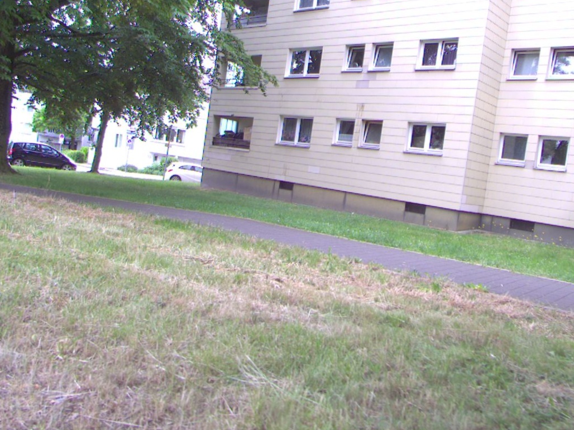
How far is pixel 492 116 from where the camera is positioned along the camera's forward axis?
1714 cm

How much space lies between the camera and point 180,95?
1921 centimetres

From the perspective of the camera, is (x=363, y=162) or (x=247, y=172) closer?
(x=363, y=162)

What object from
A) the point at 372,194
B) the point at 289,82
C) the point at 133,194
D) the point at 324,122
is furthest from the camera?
the point at 289,82

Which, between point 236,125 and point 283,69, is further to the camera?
point 236,125

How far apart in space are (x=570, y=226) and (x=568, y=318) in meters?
10.5

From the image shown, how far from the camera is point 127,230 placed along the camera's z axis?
8662 mm

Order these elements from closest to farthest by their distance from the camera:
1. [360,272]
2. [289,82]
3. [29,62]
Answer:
[360,272] < [289,82] < [29,62]

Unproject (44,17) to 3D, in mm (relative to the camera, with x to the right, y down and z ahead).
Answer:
(-4847, -3847, 11365)

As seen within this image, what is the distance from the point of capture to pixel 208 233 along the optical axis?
9929 millimetres

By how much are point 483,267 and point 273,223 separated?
17.4 ft

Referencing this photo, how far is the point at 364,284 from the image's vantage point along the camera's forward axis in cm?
712

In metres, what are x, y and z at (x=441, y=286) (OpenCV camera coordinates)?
(2.03, 0.91, 7.12)

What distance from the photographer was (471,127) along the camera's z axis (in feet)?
53.7

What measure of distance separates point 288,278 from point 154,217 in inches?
213

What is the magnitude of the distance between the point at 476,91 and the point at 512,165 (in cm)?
259

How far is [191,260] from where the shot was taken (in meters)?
7.07

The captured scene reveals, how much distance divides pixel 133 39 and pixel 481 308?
544 inches

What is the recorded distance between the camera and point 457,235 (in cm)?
1515

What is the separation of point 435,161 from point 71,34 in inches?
578

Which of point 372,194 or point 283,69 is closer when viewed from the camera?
point 372,194

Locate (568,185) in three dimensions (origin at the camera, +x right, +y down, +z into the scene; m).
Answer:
(8.30, -0.82, 15.67)

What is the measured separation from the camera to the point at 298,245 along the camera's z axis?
9.13 meters
